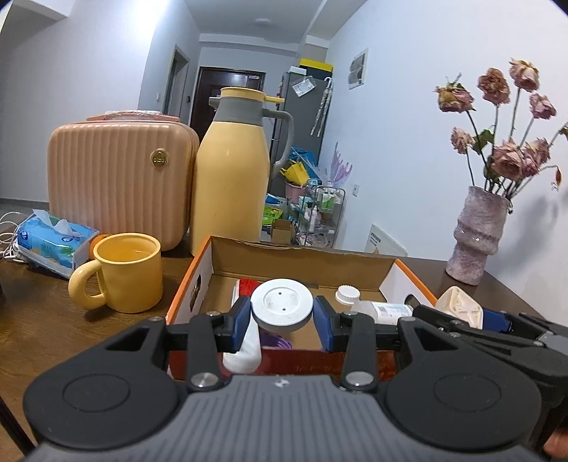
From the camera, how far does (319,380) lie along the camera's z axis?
0.060 m

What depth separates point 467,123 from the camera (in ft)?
2.621

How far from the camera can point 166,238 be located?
438mm

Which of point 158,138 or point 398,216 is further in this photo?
point 398,216

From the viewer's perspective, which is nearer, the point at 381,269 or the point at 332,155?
the point at 381,269

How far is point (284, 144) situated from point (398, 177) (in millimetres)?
1749

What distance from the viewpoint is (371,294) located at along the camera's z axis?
452 mm

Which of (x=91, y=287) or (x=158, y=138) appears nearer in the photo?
(x=91, y=287)

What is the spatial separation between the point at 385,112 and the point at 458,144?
3.772ft

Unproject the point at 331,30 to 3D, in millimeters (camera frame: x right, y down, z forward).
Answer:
(613, -2626, 2583)

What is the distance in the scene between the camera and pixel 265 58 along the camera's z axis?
3.821m

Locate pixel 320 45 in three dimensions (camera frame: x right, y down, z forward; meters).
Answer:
(0.520, -2.628, 2.933)

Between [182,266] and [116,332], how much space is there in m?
0.194

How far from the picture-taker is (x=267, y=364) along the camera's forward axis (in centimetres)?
21.4

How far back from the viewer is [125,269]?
0.273 metres

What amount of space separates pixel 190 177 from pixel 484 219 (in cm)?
64.3

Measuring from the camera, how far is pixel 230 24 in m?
2.993

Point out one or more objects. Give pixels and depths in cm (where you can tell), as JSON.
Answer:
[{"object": "blue tissue pack", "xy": [53, 240]}, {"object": "yellow mug", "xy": [124, 272], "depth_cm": 27.3}, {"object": "peach ribbed case", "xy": [121, 181], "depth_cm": 38.6}, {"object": "tall yellow flask", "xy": [231, 178], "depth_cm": 42.4}, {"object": "adapter", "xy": [458, 307], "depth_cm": 16.7}, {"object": "open cardboard box", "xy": [302, 259], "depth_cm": 43.2}]
